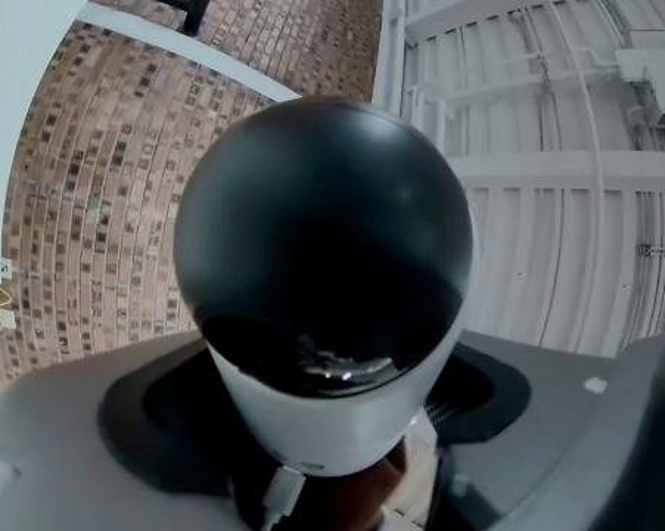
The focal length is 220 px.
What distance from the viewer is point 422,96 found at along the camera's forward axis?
141.7cm

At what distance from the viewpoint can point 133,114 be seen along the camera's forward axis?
24.52 inches

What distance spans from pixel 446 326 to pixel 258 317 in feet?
0.228

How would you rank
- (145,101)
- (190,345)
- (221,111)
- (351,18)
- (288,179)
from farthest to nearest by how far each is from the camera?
(351,18) → (221,111) → (145,101) → (190,345) → (288,179)

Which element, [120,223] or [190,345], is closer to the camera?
[190,345]

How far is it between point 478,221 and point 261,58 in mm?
1889

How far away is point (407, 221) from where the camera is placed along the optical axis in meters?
0.070

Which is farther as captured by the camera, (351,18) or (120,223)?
(351,18)

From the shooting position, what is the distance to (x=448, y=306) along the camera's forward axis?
8.1cm

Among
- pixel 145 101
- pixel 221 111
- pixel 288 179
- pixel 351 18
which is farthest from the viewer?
pixel 351 18

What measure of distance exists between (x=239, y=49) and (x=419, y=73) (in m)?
1.973

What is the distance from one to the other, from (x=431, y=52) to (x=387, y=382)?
296.7 cm

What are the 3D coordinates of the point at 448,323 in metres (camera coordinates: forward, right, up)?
(0.083, 0.045, -0.024)

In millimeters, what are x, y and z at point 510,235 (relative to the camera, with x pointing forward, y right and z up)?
(1373, 1290, 164)

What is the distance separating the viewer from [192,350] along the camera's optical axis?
0.100 m

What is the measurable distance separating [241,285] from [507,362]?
0.115 m

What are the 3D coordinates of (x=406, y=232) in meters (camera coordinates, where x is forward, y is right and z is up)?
(0.070, 0.024, 0.010)

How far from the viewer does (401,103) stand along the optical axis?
160.3 cm

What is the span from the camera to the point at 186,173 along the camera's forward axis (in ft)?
2.853

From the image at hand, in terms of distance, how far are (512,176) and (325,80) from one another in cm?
142.5

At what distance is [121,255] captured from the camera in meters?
0.772

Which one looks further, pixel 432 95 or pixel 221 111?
pixel 432 95

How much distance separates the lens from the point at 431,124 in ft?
4.990
